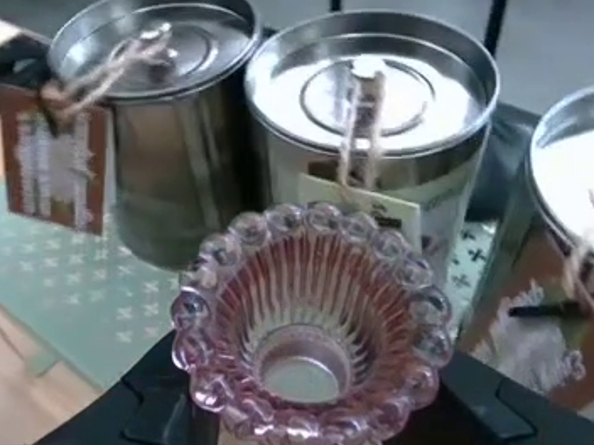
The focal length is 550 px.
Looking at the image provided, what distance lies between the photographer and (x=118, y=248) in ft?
0.797

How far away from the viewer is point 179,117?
0.578ft

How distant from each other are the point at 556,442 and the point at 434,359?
0.78 inches

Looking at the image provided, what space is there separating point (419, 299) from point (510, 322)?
0.074 meters

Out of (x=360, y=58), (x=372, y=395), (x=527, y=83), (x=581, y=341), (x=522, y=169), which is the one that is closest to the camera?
(x=372, y=395)

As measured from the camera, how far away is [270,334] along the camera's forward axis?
8.9 cm

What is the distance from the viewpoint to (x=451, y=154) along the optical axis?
15.3cm

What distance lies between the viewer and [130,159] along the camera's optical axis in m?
0.184

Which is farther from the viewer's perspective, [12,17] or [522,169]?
[12,17]

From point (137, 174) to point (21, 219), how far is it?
0.104m

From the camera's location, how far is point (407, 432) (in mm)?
83

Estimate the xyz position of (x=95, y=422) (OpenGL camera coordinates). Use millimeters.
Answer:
(-23, -23, -60)

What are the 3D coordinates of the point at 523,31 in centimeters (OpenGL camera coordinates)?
(81.8, 69.6, -207.6)

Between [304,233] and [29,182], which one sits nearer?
[304,233]

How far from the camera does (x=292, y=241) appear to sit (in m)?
0.085

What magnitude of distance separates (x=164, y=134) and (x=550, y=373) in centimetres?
13.0

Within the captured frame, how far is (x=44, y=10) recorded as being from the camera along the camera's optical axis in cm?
244.2

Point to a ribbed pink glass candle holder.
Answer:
[311, 343]
